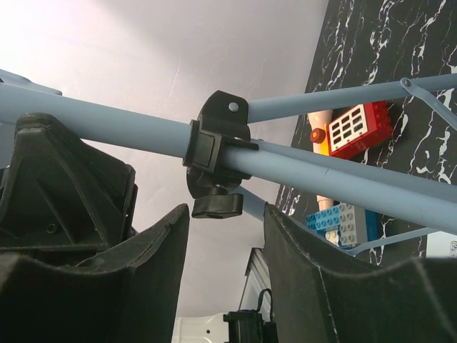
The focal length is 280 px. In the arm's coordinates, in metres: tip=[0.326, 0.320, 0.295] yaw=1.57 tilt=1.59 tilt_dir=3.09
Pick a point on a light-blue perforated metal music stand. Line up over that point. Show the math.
Light-blue perforated metal music stand: pixel (321, 175)
Where the gripper would land: (226, 211)
Gap right in the image ≈ 0.035 m
Gap up in the image ≈ 0.006 m
Image right, in the arm's axes = (cos(yaw), sin(yaw)) = (cos(1.57), sin(1.57)) = (0.001, 1.000)
Image up, in the arm's axes = (-sin(yaw), cos(yaw)) = (-1.000, 0.001)
Move = gap right · image right + gap up · image up = 0.035 · (0.001, 1.000) + 0.006 · (-1.000, 0.001) = (-0.006, 0.035) m
Goal = tip + move = (0.326, 0.320) + (-0.006, 0.035) = (0.320, 0.355) m
Distance to move = √((-0.006)² + 0.035²) = 0.036 m
Already lined up (within 0.02 m)? 0.036 ≥ 0.02, so no
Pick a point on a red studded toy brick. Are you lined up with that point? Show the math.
Red studded toy brick: pixel (353, 128)
Where the gripper would land: (226, 211)
Gap right in the image ≈ -0.081 m (measured in the arm's xy plane; from this camera angle, the point appears right of the landing spot)
Gap up in the image ≈ 0.266 m
Image right, in the arm's axes = (cos(yaw), sin(yaw)) = (cos(1.57), sin(1.57)) = (0.001, 1.000)
Image up, in the arm's axes = (-sin(yaw), cos(yaw)) = (-1.000, 0.001)
Move = gap right · image right + gap up · image up = -0.081 · (0.001, 1.000) + 0.266 · (-1.000, 0.001) = (-0.266, -0.081) m
Goal = tip + move = (0.326, 0.320) + (-0.266, -0.081) = (0.060, 0.239) m
Distance to move = √((-0.266)² + (-0.081)²) = 0.278 m
Lined up (within 0.02 m)? 0.278 ≥ 0.02, so no
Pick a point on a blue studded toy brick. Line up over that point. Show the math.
Blue studded toy brick: pixel (335, 221)
Where the gripper would land: (226, 211)
Gap right in the image ≈ -0.180 m (measured in the arm's xy plane; from this camera angle, the point appears right of the landing spot)
Gap up in the image ≈ 0.156 m (measured in the arm's xy plane; from this camera angle, the point appears below the landing spot)
Image right, in the arm's axes = (cos(yaw), sin(yaw)) = (cos(1.57), sin(1.57)) = (0.001, 1.000)
Image up, in the arm's axes = (-sin(yaw), cos(yaw)) = (-1.000, 0.001)
Move = gap right · image right + gap up · image up = -0.180 · (0.001, 1.000) + 0.156 · (-1.000, 0.001) = (-0.156, -0.180) m
Goal = tip + move = (0.326, 0.320) + (-0.156, -0.180) = (0.170, 0.140) m
Distance to move = √((-0.156)² + (-0.180)²) = 0.238 m
Already lined up (within 0.02 m)? 0.238 ≥ 0.02, so no
